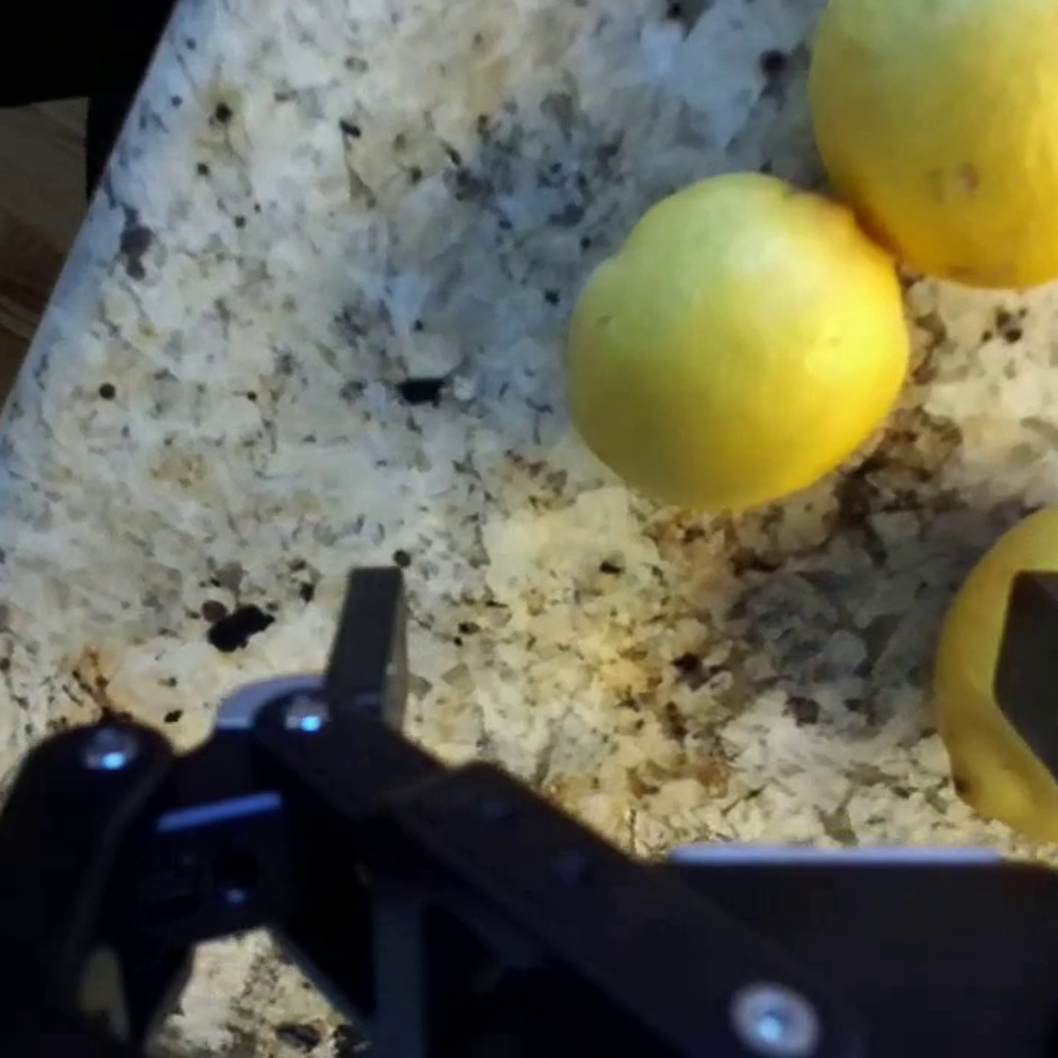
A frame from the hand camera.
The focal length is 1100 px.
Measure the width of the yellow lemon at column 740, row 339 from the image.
around 61 millimetres
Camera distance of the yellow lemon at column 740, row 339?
around 187 millimetres
